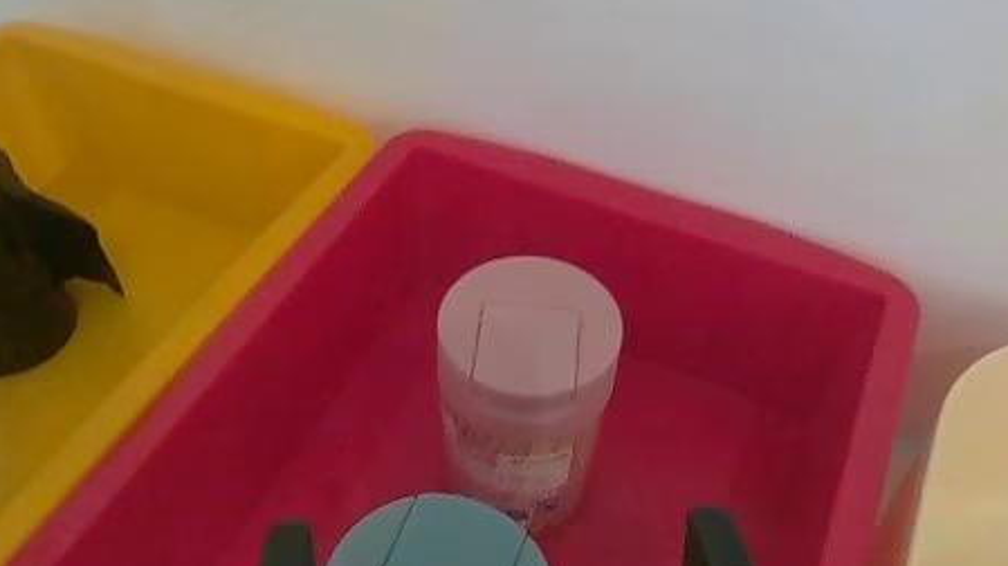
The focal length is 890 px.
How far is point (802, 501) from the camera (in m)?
0.260
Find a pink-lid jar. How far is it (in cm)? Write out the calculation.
Location: (528, 324)
Opposite edges: (441, 395), (609, 395)
Span in the image = 609 - 441 = 168 px
Physical span ≈ 4.5 cm
Depth = focal length · physical span / span in the image = 890 · 4.5 / 168 = 23.8 cm
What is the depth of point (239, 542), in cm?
28.2
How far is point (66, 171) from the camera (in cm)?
39.0
